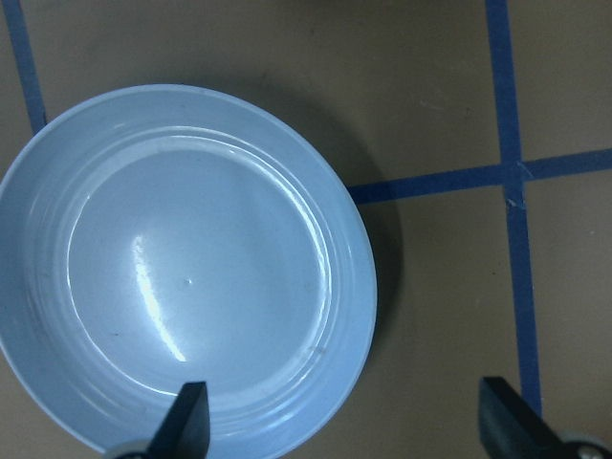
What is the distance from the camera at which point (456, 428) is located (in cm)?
24.4

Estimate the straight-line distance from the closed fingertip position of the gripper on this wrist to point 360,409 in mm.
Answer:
99

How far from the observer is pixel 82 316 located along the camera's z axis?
0.247 meters

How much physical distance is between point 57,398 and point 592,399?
0.947 feet

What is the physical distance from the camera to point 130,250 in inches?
9.39

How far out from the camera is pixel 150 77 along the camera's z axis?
0.229m

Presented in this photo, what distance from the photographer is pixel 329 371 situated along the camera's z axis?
0.759 ft

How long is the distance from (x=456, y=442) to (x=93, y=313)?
0.214 meters

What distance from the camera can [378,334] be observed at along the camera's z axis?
23.9cm

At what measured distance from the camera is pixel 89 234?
0.238 meters

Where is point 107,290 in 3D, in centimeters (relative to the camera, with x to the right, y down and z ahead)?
(-11.0, 3.3, 24.4)

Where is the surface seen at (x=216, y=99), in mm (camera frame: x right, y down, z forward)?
(-42, -61, 207)

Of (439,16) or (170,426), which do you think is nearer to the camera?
(170,426)

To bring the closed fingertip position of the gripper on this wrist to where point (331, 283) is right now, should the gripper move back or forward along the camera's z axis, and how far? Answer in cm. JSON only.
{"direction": "forward", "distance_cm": 6.7}

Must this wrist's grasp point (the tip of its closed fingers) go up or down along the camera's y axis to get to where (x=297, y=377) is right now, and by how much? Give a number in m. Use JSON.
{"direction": "down", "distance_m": 0.021}

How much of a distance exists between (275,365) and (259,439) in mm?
41

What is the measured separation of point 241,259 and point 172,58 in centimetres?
10.9

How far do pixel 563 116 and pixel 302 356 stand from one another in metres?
0.177

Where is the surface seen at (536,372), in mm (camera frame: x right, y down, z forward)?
(121, 75, 234)

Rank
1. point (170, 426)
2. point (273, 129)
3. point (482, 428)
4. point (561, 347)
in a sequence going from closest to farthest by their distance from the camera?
1. point (170, 426)
2. point (482, 428)
3. point (273, 129)
4. point (561, 347)

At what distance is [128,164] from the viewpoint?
22.9cm

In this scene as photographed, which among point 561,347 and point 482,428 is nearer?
point 482,428

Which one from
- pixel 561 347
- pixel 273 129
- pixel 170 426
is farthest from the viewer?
pixel 561 347

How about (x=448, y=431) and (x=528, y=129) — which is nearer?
(x=528, y=129)

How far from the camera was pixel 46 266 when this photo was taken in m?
0.241

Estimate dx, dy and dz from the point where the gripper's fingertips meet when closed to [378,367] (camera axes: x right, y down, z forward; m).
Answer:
(0.027, 0.017, 0.082)

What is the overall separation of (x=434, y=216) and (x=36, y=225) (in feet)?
0.682
